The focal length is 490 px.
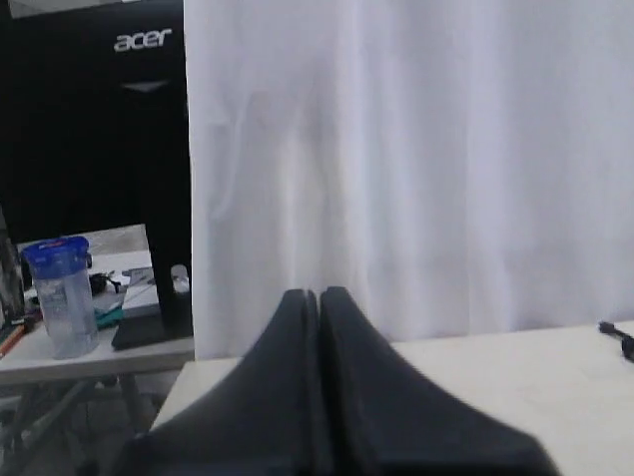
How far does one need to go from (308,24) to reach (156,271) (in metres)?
0.45

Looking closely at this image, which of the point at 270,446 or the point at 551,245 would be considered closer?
the point at 270,446

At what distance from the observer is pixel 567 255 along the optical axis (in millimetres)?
661

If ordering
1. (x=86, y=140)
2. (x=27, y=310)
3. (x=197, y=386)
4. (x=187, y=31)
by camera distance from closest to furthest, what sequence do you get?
(x=187, y=31) → (x=197, y=386) → (x=86, y=140) → (x=27, y=310)

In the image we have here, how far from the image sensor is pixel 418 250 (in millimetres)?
658

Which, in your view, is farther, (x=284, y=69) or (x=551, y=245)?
(x=551, y=245)

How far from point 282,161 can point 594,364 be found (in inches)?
17.35

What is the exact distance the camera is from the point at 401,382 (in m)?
0.07

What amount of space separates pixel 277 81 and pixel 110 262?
90.0cm

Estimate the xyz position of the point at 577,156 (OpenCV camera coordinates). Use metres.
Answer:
(0.330, -0.104, 0.626)

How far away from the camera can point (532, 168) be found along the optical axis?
2.068 feet

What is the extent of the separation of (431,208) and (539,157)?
14.8 cm

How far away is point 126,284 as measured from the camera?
1.04m

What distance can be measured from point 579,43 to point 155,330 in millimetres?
722

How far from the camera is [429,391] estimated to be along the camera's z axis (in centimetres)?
7.3

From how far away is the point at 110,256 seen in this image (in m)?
1.36

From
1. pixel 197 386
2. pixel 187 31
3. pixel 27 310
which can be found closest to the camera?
pixel 187 31

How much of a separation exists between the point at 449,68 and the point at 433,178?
0.445ft

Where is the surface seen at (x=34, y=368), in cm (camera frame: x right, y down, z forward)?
(-42.0, 19.4, 74.6)

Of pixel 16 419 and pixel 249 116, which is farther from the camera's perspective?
pixel 16 419

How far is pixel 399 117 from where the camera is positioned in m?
0.61

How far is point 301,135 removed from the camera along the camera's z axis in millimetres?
603

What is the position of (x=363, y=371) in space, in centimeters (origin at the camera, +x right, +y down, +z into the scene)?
(0.7, 2.1, 7.9)
